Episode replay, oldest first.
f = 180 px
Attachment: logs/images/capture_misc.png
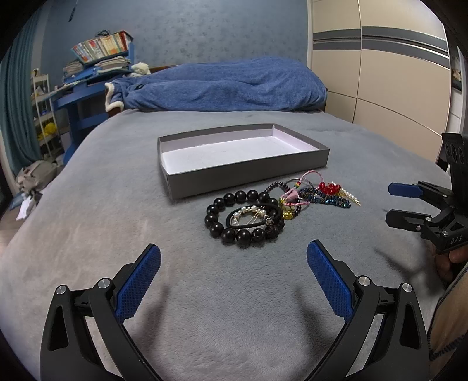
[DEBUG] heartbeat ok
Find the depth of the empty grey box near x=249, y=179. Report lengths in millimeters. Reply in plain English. Approximately 252 mm.
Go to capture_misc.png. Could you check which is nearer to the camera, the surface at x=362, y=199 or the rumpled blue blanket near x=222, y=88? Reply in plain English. The surface at x=362, y=199.
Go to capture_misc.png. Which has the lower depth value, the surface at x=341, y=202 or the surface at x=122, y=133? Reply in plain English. The surface at x=341, y=202 is nearer.
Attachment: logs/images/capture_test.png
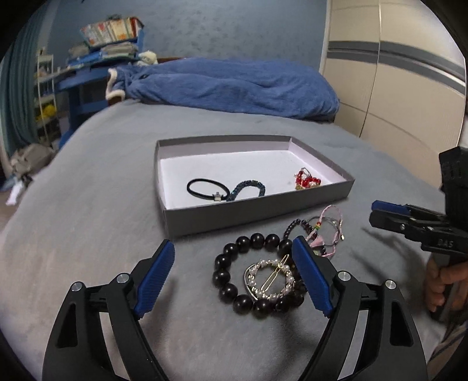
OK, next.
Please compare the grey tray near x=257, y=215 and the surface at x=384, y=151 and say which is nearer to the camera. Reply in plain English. Going with the grey tray near x=257, y=215.
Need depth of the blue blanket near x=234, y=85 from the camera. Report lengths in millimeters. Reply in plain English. Its depth is about 859 mm.
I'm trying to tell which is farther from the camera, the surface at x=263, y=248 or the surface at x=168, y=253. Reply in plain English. I think the surface at x=263, y=248.
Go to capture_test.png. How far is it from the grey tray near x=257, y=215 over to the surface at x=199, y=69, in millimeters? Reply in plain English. They're about 1137 mm apart.
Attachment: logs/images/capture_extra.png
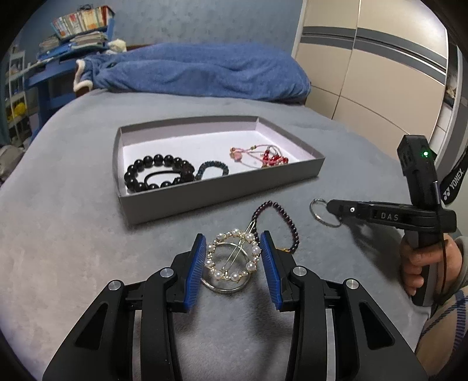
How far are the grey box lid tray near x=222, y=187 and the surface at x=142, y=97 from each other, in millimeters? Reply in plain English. It comes to 692 mm.
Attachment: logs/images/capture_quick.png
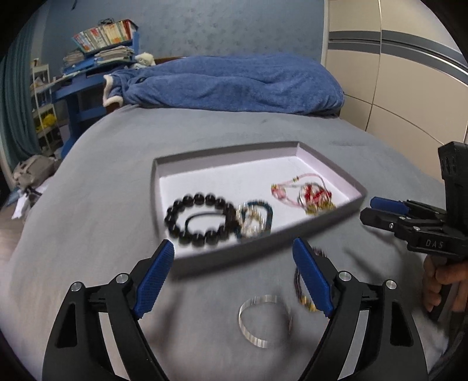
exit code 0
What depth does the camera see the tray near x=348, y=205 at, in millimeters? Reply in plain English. 208 mm from the camera.
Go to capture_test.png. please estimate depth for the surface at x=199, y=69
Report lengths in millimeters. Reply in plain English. Close to 942 mm.
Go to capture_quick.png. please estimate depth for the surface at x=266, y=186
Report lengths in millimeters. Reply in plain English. Depth: 278 mm.
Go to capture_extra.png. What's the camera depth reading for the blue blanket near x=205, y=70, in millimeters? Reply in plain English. Roughly 789 mm.
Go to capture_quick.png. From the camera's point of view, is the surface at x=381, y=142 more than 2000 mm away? no
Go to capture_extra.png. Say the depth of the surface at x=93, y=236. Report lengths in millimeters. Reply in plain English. Close to 126 mm.
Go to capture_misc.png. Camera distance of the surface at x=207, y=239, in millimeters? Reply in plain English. 172 mm or so.
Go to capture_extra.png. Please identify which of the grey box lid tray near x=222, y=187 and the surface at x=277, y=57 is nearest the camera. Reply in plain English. The grey box lid tray near x=222, y=187 is closer to the camera.
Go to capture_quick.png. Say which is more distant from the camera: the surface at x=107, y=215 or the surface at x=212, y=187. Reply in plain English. My answer is the surface at x=212, y=187.
